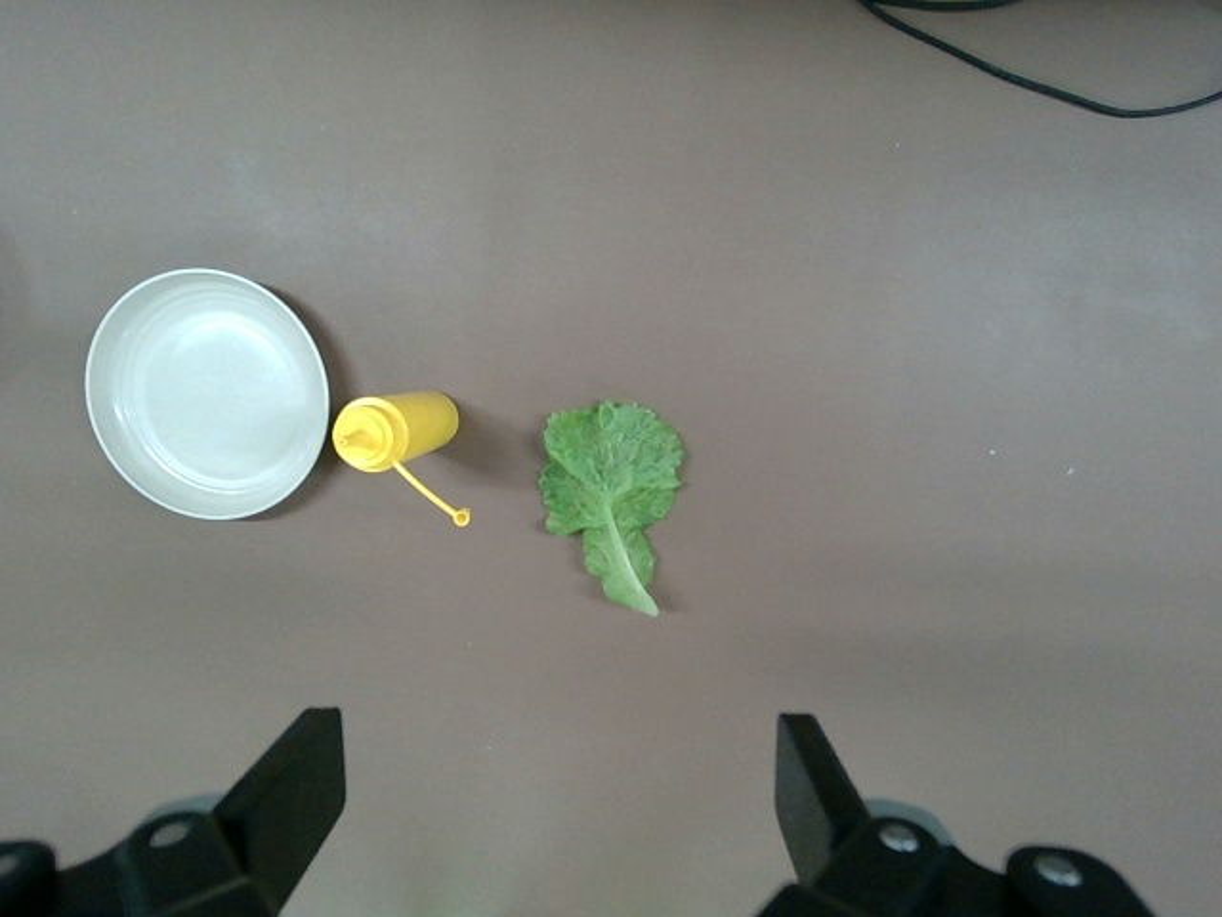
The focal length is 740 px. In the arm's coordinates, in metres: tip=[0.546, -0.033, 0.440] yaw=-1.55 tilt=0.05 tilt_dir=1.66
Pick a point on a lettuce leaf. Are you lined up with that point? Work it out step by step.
Lettuce leaf: at (611, 478)
Where the gripper would land: (623, 472)
Offset right in the picture ~ -0.009 m
Offset up in the picture ~ -0.005 m
Picture right, in the arm's axes = (cos(yaw), sin(yaw)) = (cos(-1.55), sin(-1.55)) = (0.021, -1.000)
Picture up, in the arm's axes = (-sin(yaw), cos(yaw)) = (1.000, 0.021)
Move = offset right * picture right + offset up * picture up = -0.009 * (0.021, -1.000) + (-0.005) * (1.000, 0.021) = (-0.005, 0.009) m
New position = tip + move = (0.546, -0.033) + (-0.005, 0.009) = (0.541, -0.024) m
Distance to move = sqrt((-0.005)**2 + 0.009**2) = 0.010 m
Lined up (within 0.02 m)? 0.010 < 0.02, so yes
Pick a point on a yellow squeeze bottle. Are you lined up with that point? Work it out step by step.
Yellow squeeze bottle: at (396, 430)
Where the gripper would land: (623, 472)
Offset right in the picture ~ -0.142 m
Offset up in the picture ~ 0.044 m
Picture right, in the arm's axes = (cos(yaw), sin(yaw)) = (cos(-1.55), sin(-1.55)) = (0.021, -1.000)
Picture up, in the arm's axes = (-sin(yaw), cos(yaw)) = (1.000, 0.021)
Move = offset right * picture right + offset up * picture up = -0.142 * (0.021, -1.000) + 0.044 * (1.000, 0.021) = (0.041, 0.143) m
New position = tip + move = (0.546, -0.033) + (0.041, 0.143) = (0.587, 0.110) m
Distance to move = sqrt(0.041**2 + 0.143**2) = 0.149 m
Lined up (within 0.02 m)? 0.149 >= 0.02, so no
